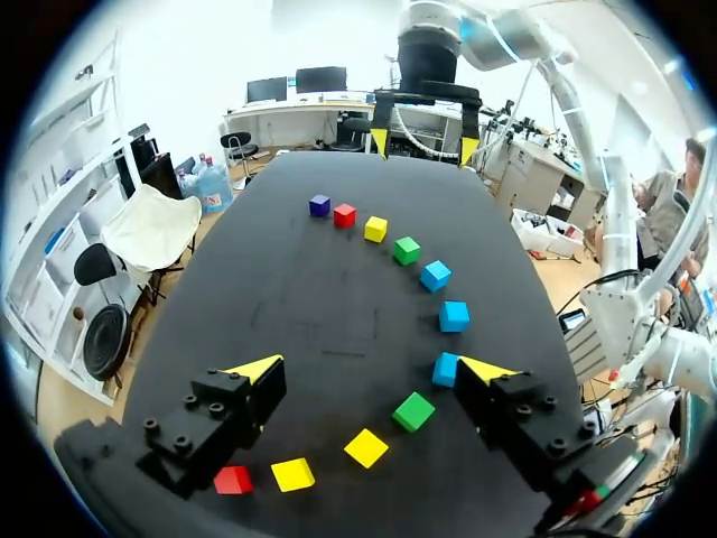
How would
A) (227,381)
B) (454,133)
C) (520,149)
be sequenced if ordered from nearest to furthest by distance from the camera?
(227,381)
(520,149)
(454,133)

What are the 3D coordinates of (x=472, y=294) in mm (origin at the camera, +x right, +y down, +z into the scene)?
(164, 32, 350)

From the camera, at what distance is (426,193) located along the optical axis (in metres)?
0.557

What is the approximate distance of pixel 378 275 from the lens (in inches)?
14.32

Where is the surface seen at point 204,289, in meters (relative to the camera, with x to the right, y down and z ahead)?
(-0.265, 0.025, 0.313)

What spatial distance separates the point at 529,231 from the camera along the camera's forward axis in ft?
5.046

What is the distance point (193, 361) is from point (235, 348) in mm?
70

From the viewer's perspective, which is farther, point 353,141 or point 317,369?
point 353,141

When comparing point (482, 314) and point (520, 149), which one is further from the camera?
point (520, 149)

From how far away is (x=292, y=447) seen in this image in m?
0.190

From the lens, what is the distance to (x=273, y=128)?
2633 mm

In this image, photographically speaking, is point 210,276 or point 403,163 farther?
point 403,163

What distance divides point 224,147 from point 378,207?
6.565 ft

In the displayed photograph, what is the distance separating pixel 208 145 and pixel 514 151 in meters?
3.104

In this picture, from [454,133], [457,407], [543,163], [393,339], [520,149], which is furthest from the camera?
[454,133]

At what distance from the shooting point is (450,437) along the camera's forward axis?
0.678 feet

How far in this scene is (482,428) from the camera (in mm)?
66

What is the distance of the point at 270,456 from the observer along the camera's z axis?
7.00 inches

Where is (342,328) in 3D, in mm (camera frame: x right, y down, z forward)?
(-35, 70, 297)

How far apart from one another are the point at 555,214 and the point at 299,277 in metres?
2.434

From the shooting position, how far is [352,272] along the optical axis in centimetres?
36.3

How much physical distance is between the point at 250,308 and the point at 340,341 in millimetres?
137

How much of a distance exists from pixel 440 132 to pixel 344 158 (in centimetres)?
234.3
